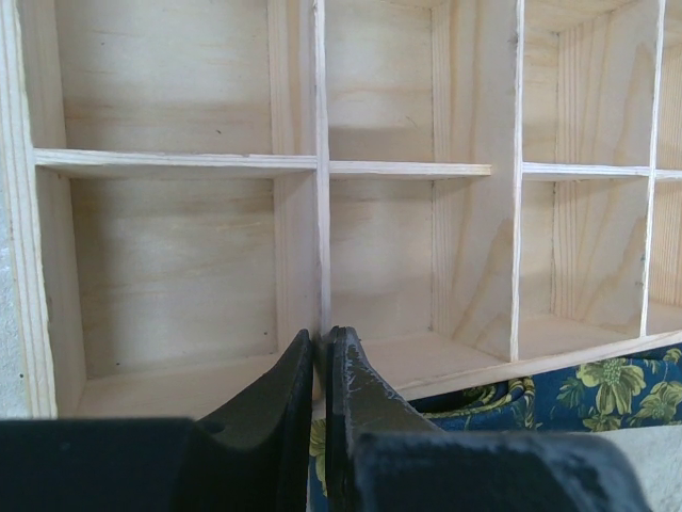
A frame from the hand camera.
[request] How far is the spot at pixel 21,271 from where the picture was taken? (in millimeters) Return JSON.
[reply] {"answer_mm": 117}
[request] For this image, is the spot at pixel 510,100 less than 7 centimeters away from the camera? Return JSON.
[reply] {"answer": false}
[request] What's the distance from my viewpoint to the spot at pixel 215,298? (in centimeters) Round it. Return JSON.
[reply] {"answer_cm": 18}
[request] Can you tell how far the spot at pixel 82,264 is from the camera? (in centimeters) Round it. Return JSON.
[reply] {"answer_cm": 16}
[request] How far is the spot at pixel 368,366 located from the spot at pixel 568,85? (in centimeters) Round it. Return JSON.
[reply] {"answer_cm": 19}
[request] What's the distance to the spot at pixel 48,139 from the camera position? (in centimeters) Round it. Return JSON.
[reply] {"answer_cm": 13}
